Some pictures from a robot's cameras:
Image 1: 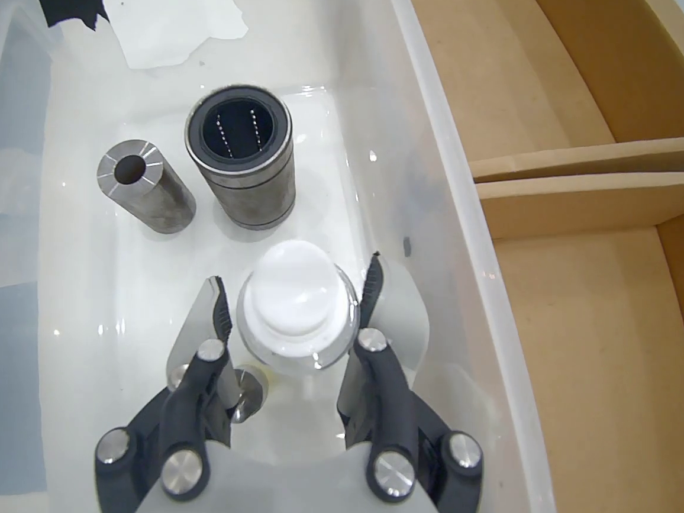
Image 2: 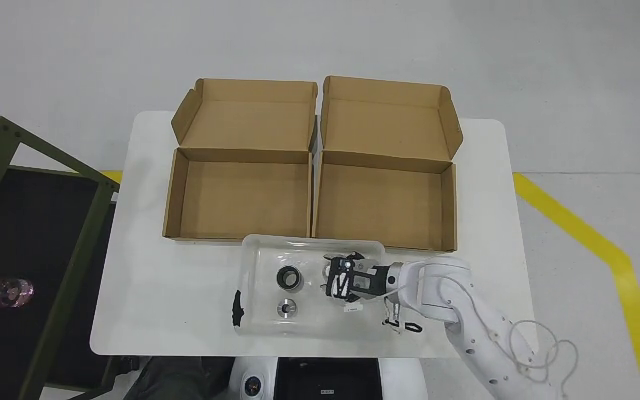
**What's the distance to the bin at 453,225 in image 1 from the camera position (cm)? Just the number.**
9.6

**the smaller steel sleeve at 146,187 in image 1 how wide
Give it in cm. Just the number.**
3.7

